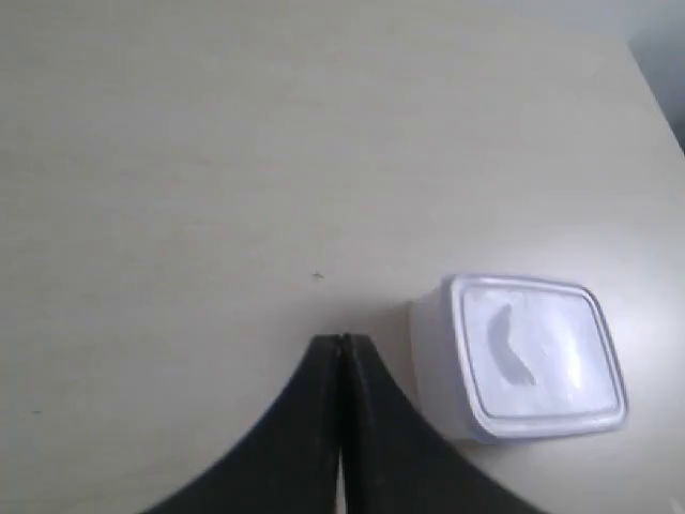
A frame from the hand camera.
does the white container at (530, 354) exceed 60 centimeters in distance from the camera no
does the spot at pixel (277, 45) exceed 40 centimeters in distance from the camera yes
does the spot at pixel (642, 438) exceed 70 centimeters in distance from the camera no
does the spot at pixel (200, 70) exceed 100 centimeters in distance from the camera no
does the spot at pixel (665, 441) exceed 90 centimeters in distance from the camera no
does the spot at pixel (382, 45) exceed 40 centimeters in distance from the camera yes
